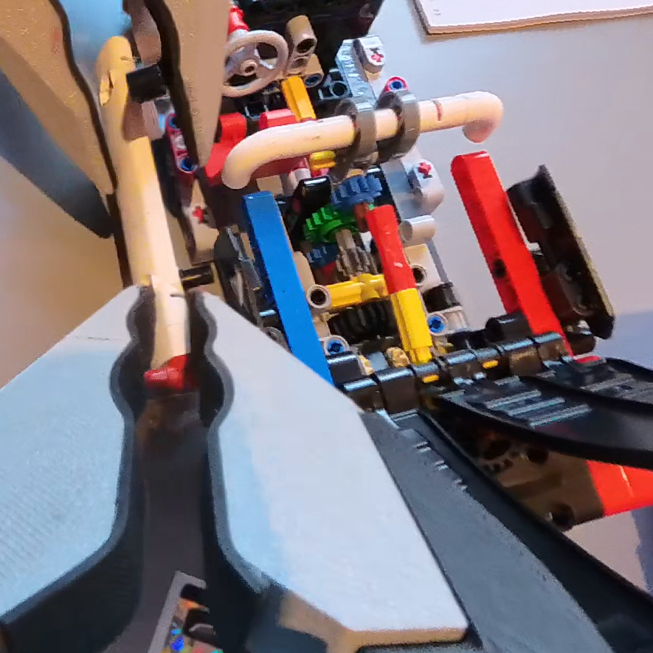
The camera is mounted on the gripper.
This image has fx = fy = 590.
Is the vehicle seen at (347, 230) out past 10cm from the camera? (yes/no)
yes

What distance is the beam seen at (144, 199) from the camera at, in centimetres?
14.9

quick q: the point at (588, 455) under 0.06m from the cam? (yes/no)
no

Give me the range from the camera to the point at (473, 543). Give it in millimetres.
80

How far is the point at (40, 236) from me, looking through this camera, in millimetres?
187

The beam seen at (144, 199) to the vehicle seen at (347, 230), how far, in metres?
0.062

